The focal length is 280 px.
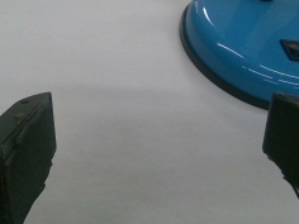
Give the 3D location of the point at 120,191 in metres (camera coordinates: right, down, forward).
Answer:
(-0.015, 0.040, 0.140)

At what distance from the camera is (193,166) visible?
157 millimetres

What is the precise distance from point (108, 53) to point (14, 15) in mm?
81

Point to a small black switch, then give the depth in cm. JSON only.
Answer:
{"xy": [295, 51], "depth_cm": 19.3}

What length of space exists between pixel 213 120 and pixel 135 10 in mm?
121

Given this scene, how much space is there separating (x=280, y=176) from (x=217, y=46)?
0.093 metres

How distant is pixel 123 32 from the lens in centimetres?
21.6

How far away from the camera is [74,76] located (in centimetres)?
17.9

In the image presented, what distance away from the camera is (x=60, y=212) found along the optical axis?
12.9 cm

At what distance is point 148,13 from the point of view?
23.8 cm

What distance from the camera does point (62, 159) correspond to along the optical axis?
0.472 feet

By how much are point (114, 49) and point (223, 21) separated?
8.5cm

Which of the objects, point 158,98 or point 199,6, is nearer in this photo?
point 158,98

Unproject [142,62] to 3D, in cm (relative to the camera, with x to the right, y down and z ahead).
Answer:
(-0.5, -3.6, 19.9)

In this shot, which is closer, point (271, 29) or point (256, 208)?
point (256, 208)

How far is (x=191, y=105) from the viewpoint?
184mm

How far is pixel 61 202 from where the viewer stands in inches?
5.15

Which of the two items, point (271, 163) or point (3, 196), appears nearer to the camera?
point (3, 196)
